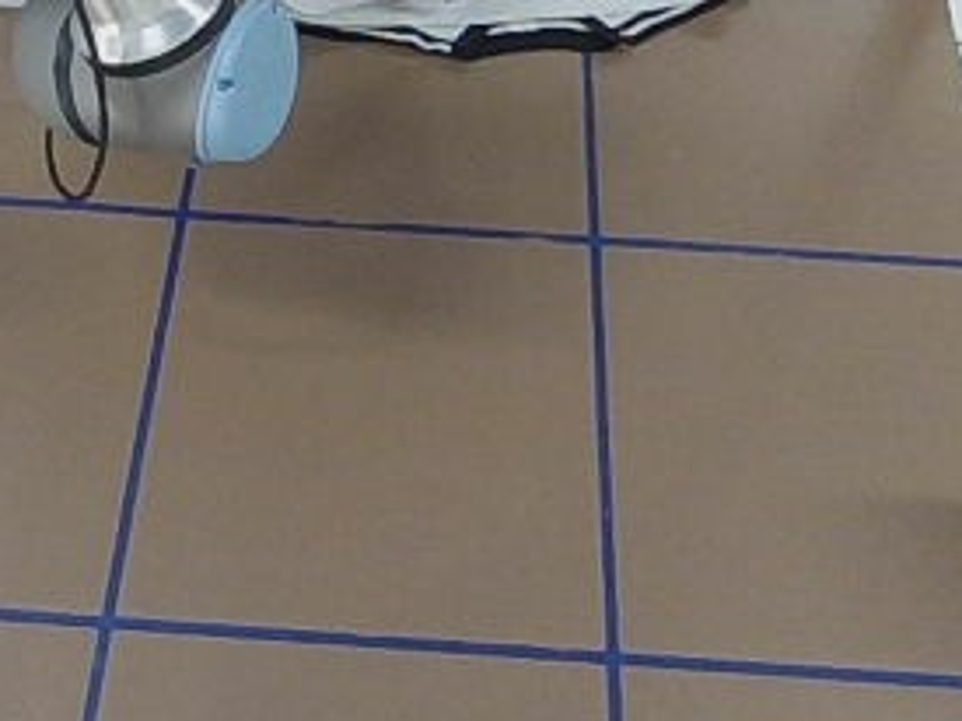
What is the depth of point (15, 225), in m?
1.250
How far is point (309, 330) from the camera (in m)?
1.179
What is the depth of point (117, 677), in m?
1.000
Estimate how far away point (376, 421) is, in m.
1.125
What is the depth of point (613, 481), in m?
1.096
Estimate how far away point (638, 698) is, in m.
0.990
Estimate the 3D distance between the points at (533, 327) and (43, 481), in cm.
45.5
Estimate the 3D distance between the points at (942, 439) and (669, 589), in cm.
28.8
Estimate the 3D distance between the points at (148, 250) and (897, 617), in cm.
72.3
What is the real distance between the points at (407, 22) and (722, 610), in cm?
69.2
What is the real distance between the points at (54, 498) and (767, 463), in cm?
60.7
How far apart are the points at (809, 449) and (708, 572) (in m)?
0.152
